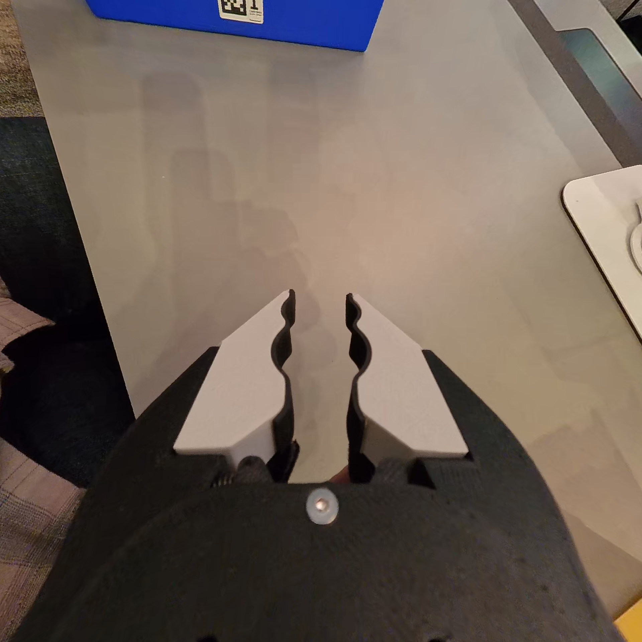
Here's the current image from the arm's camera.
Query: Please determine how far apart the spot at pixel (362, 318) and the grey table seen at (382, 174) are.
Result: 0.217m.
Query: Please determine how far apart the white board seen at (604, 222) and the bin seen at (312, 31) are.
Result: 0.374m.
Query: Please determine how far apart the spot at pixel (249, 185) and the spot at pixel (119, 125) are.
Result: 0.119m.
